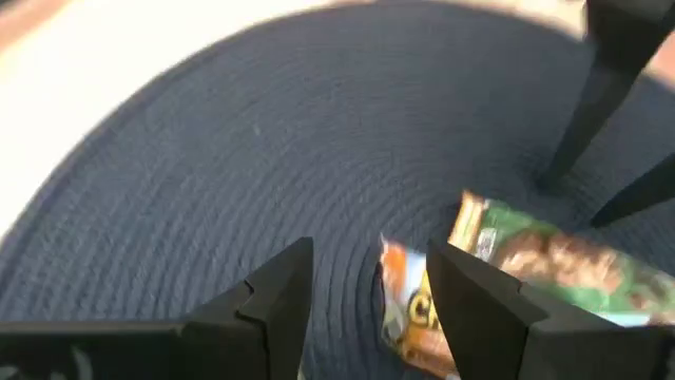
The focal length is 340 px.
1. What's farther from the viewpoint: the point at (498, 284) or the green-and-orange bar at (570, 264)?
Looking at the point at (498, 284) and the green-and-orange bar at (570, 264), the one further back is the green-and-orange bar at (570, 264).
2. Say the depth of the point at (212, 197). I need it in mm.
In this image, the depth of the point at (212, 197) is roughly 141mm.
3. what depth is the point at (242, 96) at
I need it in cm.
Relative to the camera, the point at (242, 96) sits at a depth of 16.6cm.
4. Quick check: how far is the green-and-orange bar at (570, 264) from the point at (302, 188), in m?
distance from the green-and-orange bar at (570, 264) to the point at (302, 188) is roughly 0.110m
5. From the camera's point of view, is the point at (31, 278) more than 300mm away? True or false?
false
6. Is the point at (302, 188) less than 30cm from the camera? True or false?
true
